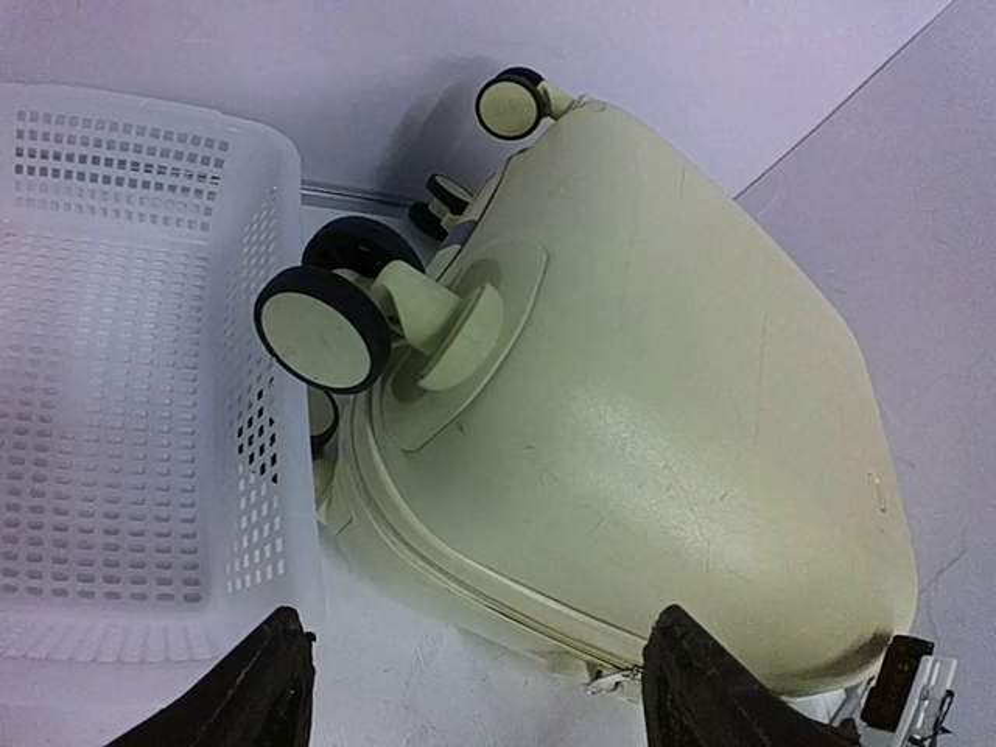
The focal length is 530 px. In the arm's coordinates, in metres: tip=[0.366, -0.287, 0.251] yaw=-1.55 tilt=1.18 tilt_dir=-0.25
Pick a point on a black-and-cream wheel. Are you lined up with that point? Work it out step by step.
Black-and-cream wheel: pixel (319, 326)
Spot straight below the gripper: (255, 672)
Offset right in the picture: about -0.032 m, after correcting for the viewing angle (in raw pixels, the point is right of the landing spot)
Offset up in the picture: about 0.105 m
Picture right, in the arm's axes = (cos(yaw), sin(yaw)) = (cos(-1.55), sin(-1.55)) = (0.021, -1.000)
Picture up, in the arm's axes = (-sin(yaw), cos(yaw)) = (1.000, 0.021)
Move = offset right * picture right + offset up * picture up = -0.032 * (0.021, -1.000) + 0.105 * (1.000, 0.021) = (0.104, 0.034) m
Goal = tip + move = (0.366, -0.287) + (0.104, 0.034) = (0.470, -0.253) m
Distance to move = sqrt(0.104^2 + 0.034^2) = 0.109 m
Lined up (within 0.02 m)? 0.109 >= 0.02, so no
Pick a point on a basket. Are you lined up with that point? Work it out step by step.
Basket: pixel (157, 501)
Spot straight below the gripper: (255, 672)
Offset right in the picture: about -0.077 m
Offset up in the picture: about 0.086 m
Picture right, in the arm's axes = (cos(yaw), sin(yaw)) = (cos(-1.55), sin(-1.55)) = (0.021, -1.000)
Picture up, in the arm's axes = (-sin(yaw), cos(yaw)) = (1.000, 0.021)
Move = offset right * picture right + offset up * picture up = -0.077 * (0.021, -1.000) + 0.086 * (1.000, 0.021) = (0.084, 0.079) m
Goal = tip + move = (0.366, -0.287) + (0.084, 0.079) = (0.450, -0.208) m
Distance to move = sqrt(0.084^2 + 0.079^2) = 0.115 m
Lined up (within 0.02 m)? 0.115 >= 0.02, so no
